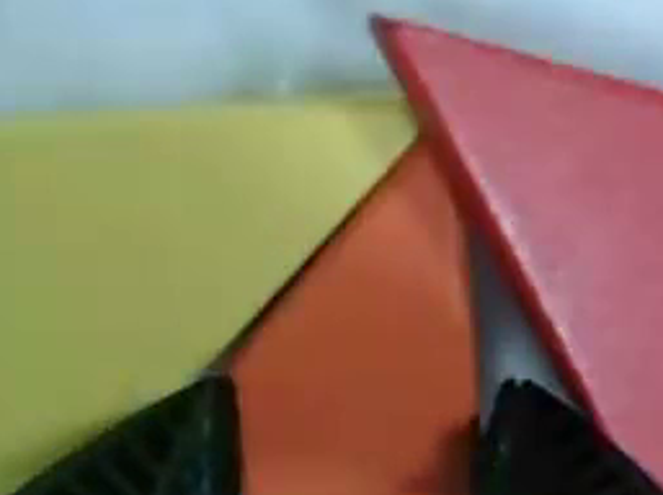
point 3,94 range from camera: 11.9 centimeters
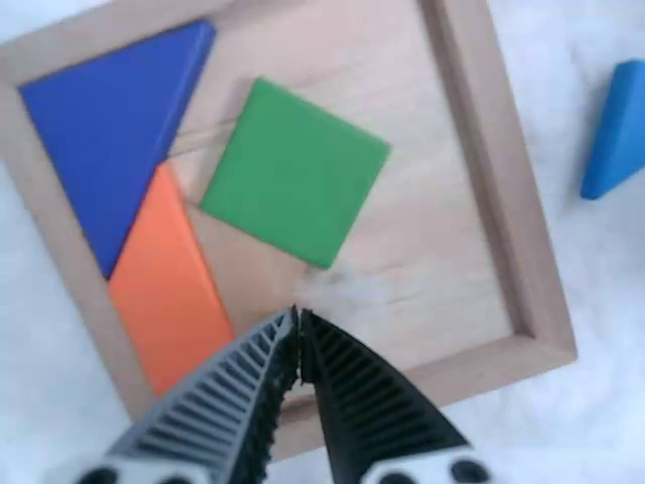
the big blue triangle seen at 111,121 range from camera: 11.4 centimeters
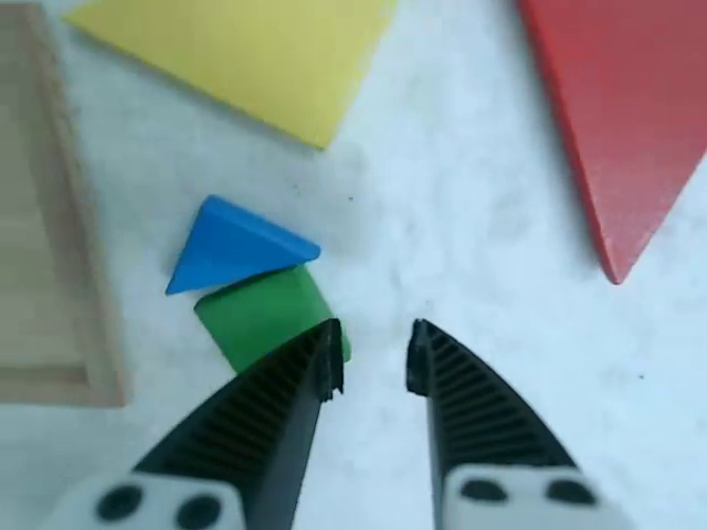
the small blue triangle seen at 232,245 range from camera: 14.1 centimeters
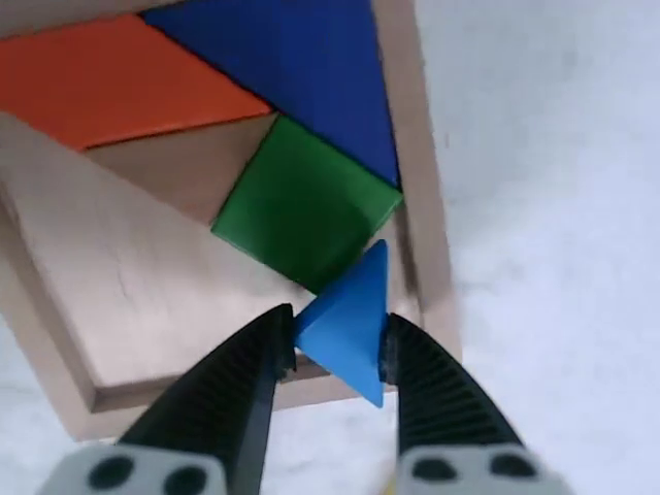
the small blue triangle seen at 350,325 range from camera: 11.8 centimeters
